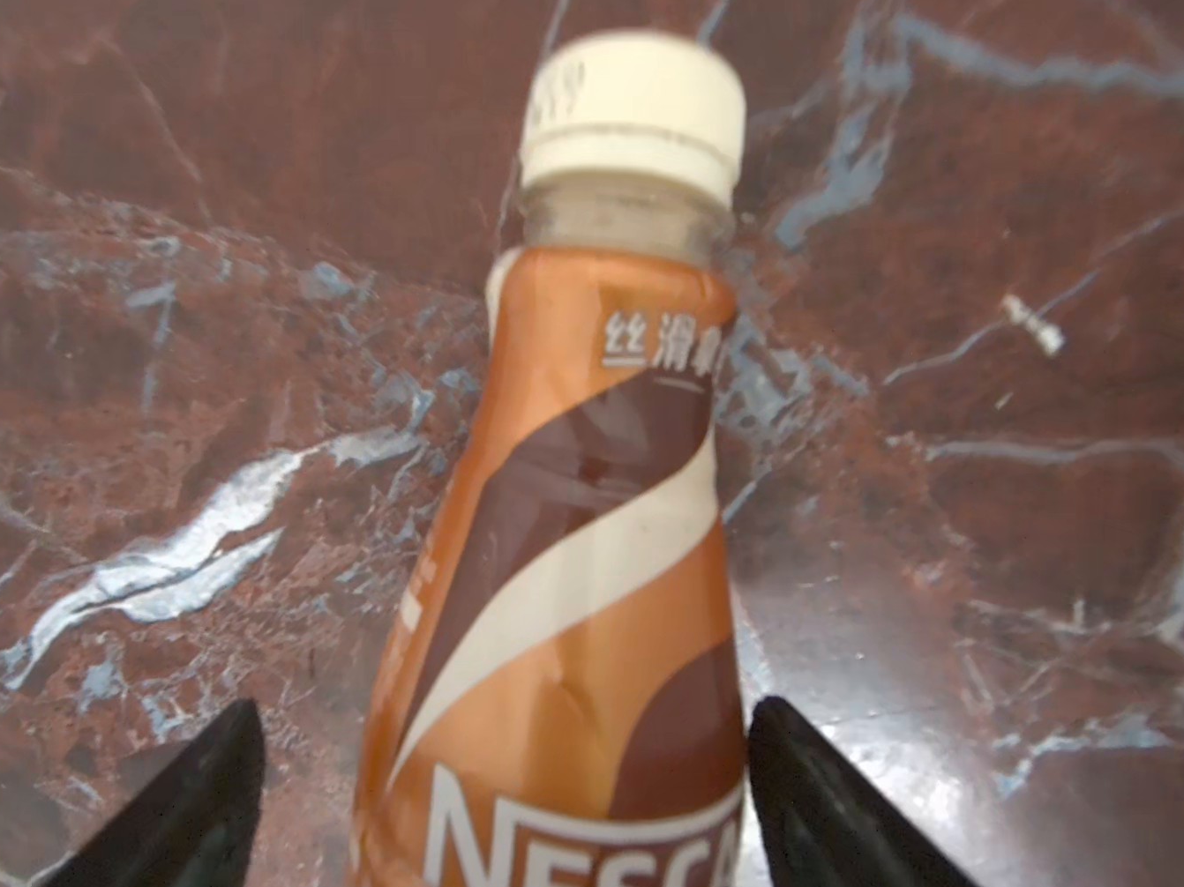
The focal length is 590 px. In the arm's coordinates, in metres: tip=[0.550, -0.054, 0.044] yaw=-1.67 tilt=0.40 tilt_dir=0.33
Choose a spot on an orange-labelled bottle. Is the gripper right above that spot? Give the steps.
Orange-labelled bottle: pixel (554, 746)
Going straight down, the gripper lands at: (502, 740)
Gap right in the image ≈ 0.010 m
Gap up in the image ≈ 0.018 m
Image right, in the arm's axes = (cos(yaw), sin(yaw)) = (cos(-1.67), sin(-1.67)) = (-0.099, -0.995)
Image up, in the arm's axes = (-sin(yaw), cos(yaw)) = (0.995, -0.099)
Move = gap right × image right + gap up × image up = 0.010 × (-0.099, -0.995) + 0.018 × (0.995, -0.099) = (0.017, -0.012) m
Goal = tip + move = (0.550, -0.054) + (0.017, -0.012) = (0.567, -0.066) m
Length of the move = √(0.017² + (-0.012)²) = 0.021 m
Lined up (within 0.02 m)? 0.021 ≥ 0.02, so no
